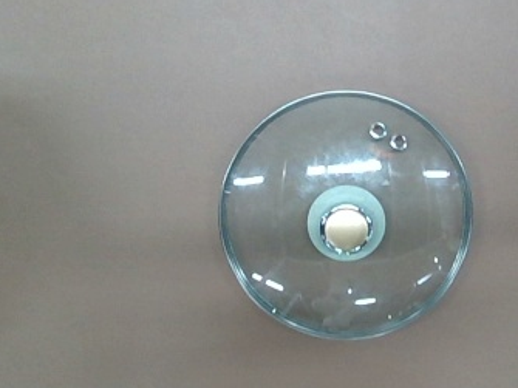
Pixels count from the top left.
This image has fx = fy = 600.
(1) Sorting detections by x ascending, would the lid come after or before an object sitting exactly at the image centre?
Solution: after
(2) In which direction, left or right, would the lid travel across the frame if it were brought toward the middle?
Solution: left
